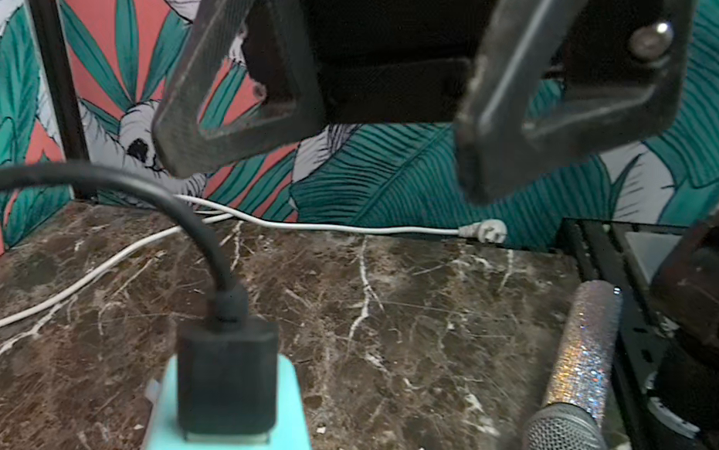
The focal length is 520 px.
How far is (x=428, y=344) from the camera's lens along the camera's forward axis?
53.5cm

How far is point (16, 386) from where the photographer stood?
43.0 cm

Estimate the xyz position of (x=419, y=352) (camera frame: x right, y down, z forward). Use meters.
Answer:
(0.053, 0.117, 0.525)

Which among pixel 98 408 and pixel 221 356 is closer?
pixel 221 356

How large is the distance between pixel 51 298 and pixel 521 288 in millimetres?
534

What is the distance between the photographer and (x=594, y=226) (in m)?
0.747

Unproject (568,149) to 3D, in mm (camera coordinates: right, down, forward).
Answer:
(40, -14, 120)

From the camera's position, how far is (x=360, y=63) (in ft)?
0.557

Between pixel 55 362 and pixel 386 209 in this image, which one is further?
pixel 386 209

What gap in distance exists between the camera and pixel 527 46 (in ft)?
0.312

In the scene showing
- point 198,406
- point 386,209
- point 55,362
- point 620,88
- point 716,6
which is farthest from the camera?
point 386,209

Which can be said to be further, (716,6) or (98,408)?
(716,6)

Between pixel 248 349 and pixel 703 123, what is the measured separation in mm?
741

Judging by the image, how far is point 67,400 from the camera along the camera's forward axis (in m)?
0.424

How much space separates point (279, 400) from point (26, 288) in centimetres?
62.3

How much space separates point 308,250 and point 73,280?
0.300 meters

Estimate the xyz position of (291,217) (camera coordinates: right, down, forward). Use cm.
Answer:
(-11.0, -1.0, 81.1)

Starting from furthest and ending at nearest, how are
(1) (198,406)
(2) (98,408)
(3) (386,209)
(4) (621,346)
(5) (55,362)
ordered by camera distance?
(3) (386,209) > (4) (621,346) > (5) (55,362) > (2) (98,408) > (1) (198,406)

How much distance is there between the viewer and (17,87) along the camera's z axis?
2.246ft

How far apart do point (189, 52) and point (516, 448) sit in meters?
0.396

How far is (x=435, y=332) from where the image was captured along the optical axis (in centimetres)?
55.1

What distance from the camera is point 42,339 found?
489 millimetres

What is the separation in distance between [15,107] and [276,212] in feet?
1.364
